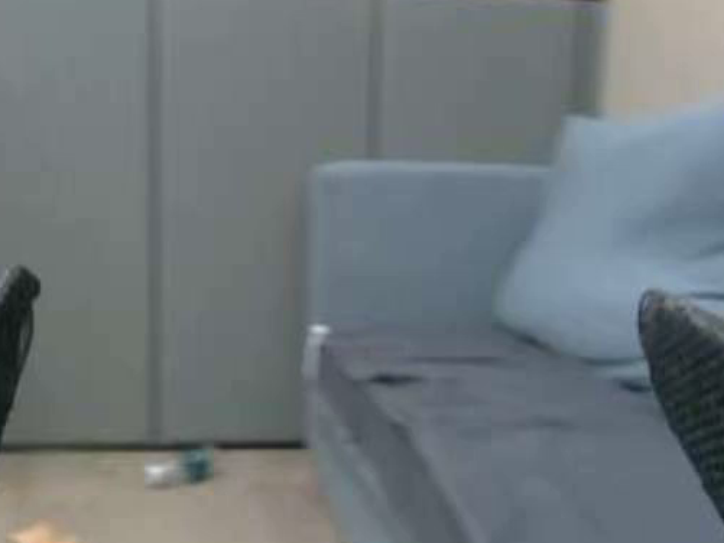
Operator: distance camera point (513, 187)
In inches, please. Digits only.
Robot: 65.3
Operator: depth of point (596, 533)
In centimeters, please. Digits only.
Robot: 61.3
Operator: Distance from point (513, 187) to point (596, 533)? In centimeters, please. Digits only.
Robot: 109.7
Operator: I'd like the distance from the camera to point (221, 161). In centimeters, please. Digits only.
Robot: 171.1
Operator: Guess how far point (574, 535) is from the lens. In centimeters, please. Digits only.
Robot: 61.1
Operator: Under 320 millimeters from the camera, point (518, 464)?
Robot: no
